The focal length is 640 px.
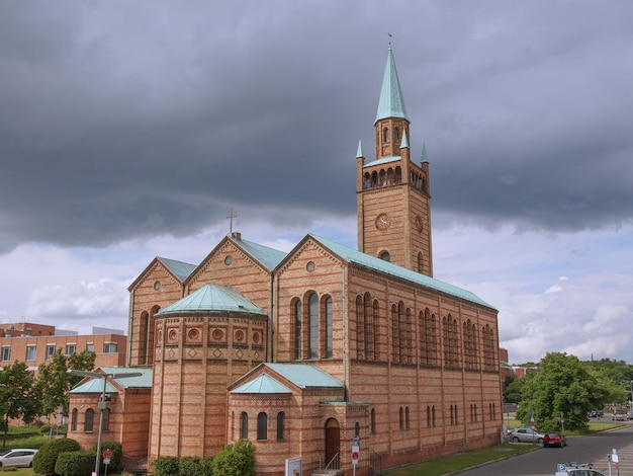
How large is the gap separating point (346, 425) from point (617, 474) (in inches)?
622

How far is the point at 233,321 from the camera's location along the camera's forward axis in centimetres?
3709

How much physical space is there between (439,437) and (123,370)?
2322 cm

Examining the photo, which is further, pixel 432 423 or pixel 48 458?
pixel 432 423

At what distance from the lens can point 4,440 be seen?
52.9 meters

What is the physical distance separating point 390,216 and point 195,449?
32595 mm

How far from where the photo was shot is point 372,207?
204 ft

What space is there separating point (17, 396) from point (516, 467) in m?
41.4

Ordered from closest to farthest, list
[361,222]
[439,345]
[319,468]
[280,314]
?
[319,468]
[280,314]
[439,345]
[361,222]

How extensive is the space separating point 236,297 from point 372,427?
455 inches

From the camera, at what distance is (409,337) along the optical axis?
44875mm

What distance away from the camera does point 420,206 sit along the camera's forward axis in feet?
206

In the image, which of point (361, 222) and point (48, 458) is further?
point (361, 222)

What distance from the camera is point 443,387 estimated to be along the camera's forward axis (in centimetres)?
4912

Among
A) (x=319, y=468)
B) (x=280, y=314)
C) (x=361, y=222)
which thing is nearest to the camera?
(x=319, y=468)

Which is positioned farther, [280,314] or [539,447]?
[539,447]

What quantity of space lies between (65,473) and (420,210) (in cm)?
3950

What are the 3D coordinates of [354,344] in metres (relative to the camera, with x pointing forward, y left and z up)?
(37.72, -2.24, -6.31)

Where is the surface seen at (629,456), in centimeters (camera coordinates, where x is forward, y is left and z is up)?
(4803, -2357, -1641)

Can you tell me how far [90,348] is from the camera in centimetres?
7894

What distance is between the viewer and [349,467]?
33.6 meters

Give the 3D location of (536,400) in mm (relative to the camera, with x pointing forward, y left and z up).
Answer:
(72875, -25133, -18547)

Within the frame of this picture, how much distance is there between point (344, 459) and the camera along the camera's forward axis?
3341 cm
